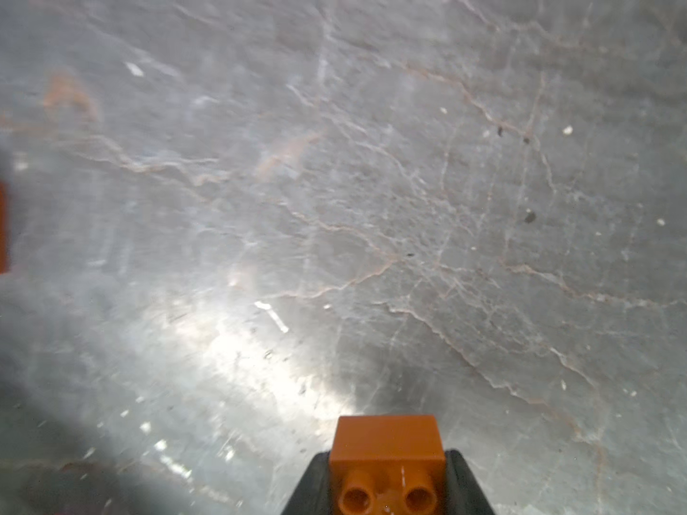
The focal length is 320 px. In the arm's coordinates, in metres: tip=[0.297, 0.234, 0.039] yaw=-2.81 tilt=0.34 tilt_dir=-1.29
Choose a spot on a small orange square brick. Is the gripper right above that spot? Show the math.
Small orange square brick: at (386, 442)
Where the gripper would land: (388, 468)
Error right in the image: about 0.000 m
Error up in the image: about 0.009 m
Image right, in the arm's axes = (cos(yaw), sin(yaw)) = (cos(-2.81), sin(-2.81)) = (-0.946, -0.326)
Image up, in the arm's axes = (-sin(yaw), cos(yaw)) = (0.326, -0.946)
Move = error right * image right + error up * image up = 0.000 * (-0.946, -0.326) + 0.009 * (0.326, -0.946) = (0.003, -0.009) m
Goal = tip + move = (0.297, 0.234) + (0.003, -0.009) = (0.300, 0.225) m
Distance to move = sqrt(0.003^2 + (-0.009)^2) = 0.009 m
Lined up (within 0.02 m)? 0.009 < 0.02, so yes
